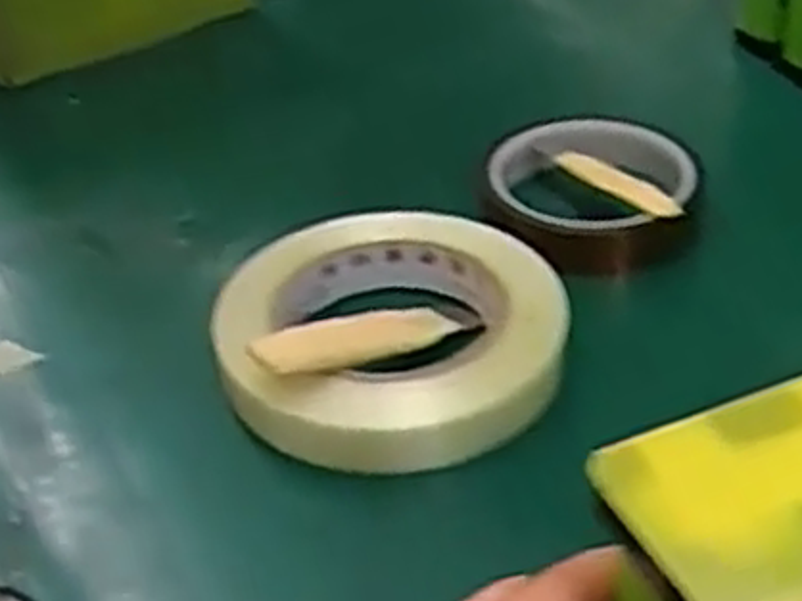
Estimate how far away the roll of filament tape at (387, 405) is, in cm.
48.3
